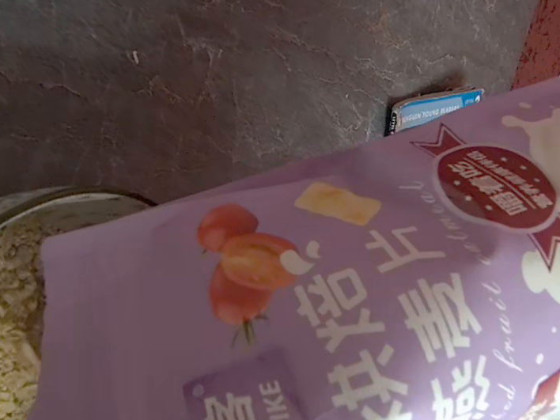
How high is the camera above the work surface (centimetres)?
The camera is at 19.4 cm.

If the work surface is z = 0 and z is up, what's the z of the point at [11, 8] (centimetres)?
It's 0.0 cm up.

